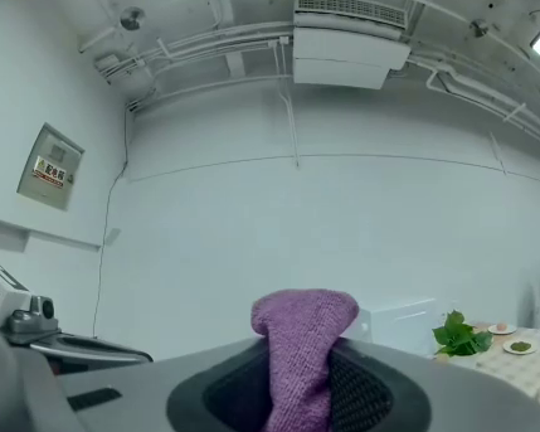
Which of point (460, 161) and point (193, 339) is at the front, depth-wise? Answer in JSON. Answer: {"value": "point (193, 339)"}
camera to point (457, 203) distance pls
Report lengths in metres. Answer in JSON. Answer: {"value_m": 1.28}
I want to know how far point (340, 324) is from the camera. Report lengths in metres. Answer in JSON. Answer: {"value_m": 0.08}
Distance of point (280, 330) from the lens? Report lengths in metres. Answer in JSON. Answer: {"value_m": 0.08}
